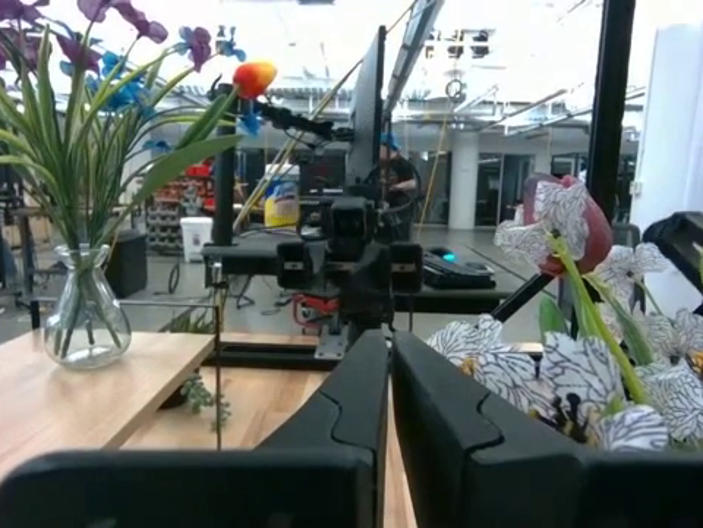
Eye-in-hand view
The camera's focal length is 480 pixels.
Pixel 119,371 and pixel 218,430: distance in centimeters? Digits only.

20

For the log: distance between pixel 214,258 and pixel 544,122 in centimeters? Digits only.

377

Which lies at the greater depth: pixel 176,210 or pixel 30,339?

pixel 176,210

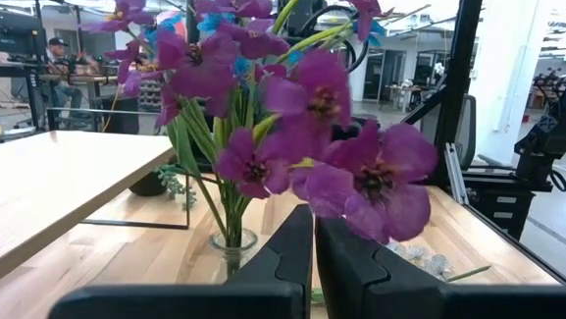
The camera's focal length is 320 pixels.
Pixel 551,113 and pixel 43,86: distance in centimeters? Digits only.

423

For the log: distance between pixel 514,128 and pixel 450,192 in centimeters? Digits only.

345

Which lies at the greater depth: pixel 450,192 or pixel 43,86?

pixel 43,86

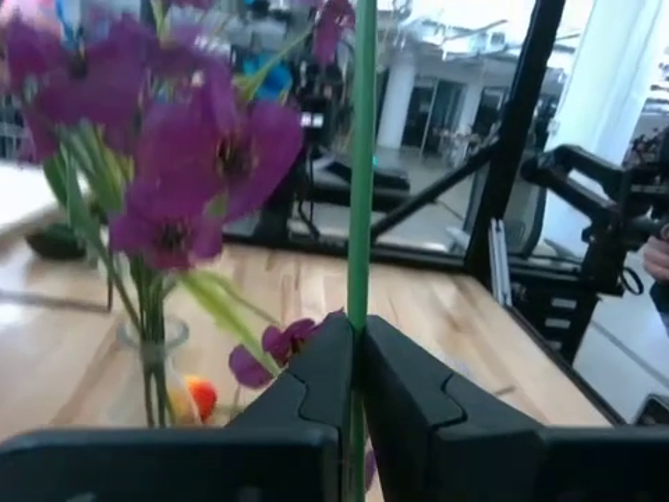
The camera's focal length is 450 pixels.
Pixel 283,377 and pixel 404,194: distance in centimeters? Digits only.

102

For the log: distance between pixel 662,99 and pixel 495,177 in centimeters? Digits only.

400

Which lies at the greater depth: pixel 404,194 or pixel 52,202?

pixel 404,194

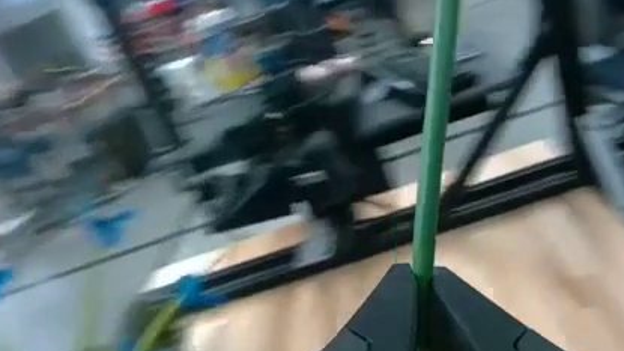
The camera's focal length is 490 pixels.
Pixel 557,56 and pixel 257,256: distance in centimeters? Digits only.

54

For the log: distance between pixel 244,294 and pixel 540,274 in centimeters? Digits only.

45

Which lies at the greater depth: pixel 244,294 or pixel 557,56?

pixel 244,294

